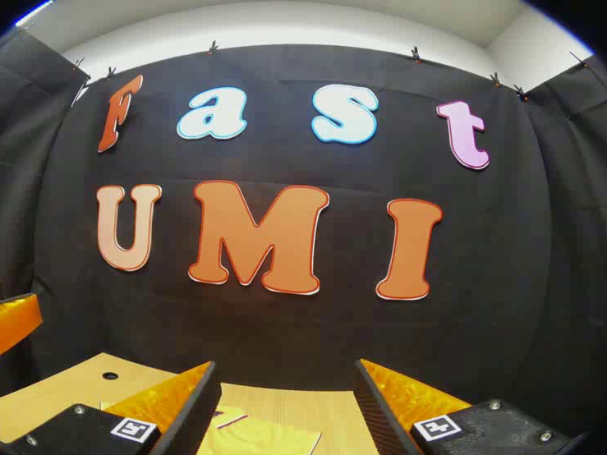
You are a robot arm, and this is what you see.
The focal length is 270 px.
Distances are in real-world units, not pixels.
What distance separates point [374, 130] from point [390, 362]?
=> 29.9 inches.
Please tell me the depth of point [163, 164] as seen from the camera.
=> 26.4 inches.
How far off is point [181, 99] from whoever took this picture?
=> 26.9 inches.
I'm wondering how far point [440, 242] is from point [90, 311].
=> 43.7 inches.
